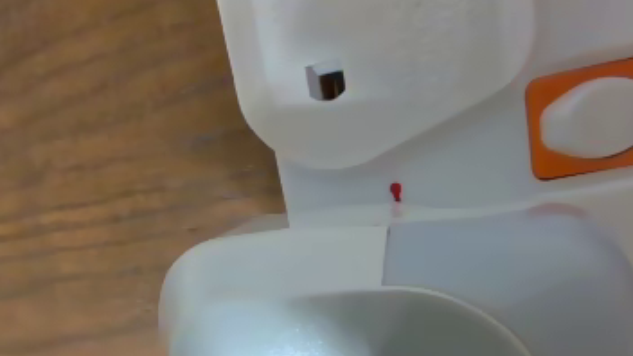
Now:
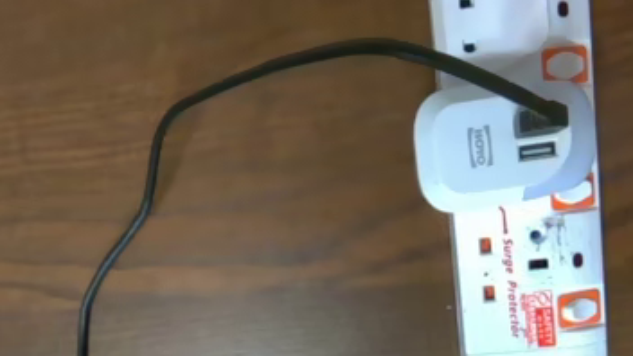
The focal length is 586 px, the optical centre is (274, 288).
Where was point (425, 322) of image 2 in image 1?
out of view
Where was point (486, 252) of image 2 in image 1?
out of view
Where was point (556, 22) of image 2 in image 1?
out of view
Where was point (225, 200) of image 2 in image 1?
[10, 342]
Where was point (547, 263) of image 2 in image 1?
out of view
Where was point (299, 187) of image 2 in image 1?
[108, 331]
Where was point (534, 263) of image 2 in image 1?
out of view
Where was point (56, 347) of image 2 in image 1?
out of view
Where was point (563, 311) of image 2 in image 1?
out of view
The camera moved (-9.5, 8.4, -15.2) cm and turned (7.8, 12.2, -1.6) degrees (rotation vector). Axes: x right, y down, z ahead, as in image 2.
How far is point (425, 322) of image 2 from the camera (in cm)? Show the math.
Same point in image 1: out of view, so can't triangulate
Estimated depth ≈ 30.2 cm
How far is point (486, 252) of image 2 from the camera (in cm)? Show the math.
Same point in image 1: out of view, so can't triangulate
Estimated depth ≈ 26.6 cm
